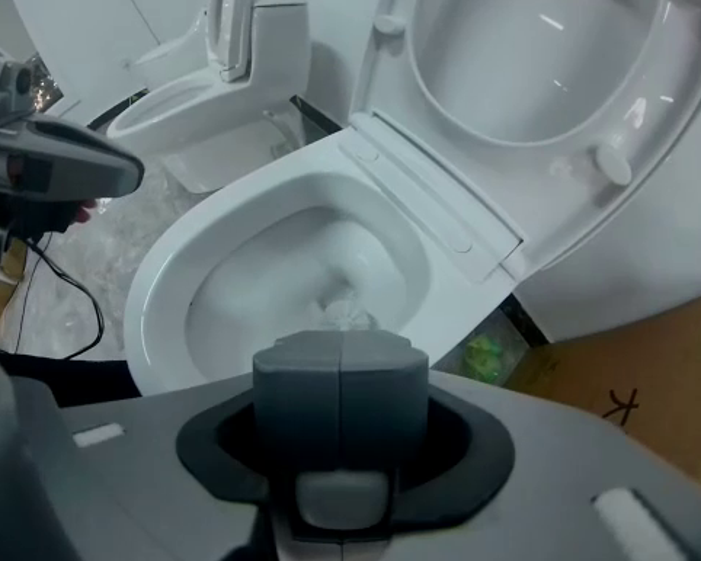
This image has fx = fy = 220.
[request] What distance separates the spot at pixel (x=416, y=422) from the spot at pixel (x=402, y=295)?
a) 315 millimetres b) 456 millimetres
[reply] a) 315 millimetres
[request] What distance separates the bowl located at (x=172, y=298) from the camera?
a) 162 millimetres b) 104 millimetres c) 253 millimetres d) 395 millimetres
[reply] c) 253 millimetres
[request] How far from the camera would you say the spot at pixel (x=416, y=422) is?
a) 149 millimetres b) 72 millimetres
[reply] b) 72 millimetres
